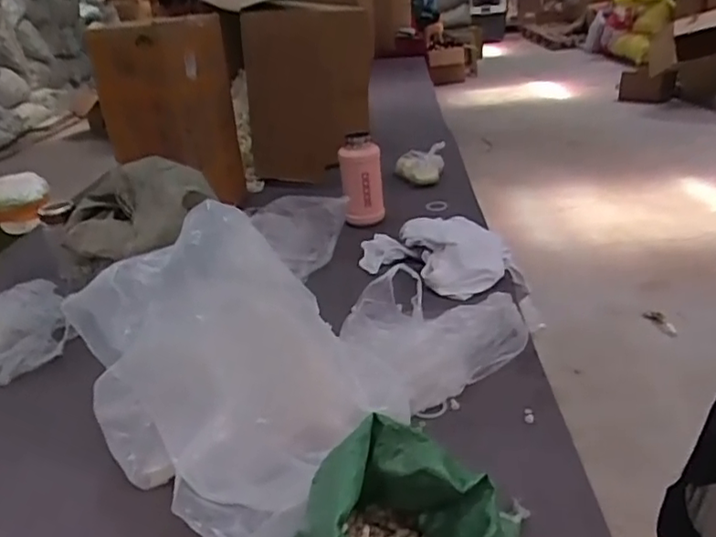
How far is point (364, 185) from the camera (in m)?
1.42
